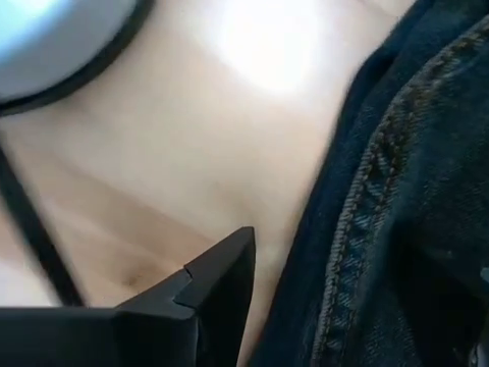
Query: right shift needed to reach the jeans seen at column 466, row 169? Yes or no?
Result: Yes.
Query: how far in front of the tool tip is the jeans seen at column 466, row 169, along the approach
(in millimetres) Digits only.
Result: 5
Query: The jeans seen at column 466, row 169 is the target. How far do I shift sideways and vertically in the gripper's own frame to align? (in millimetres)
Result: 47 to the right, then 24 up
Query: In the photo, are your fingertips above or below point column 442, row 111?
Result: Below.
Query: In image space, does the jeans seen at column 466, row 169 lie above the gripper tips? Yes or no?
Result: Yes.
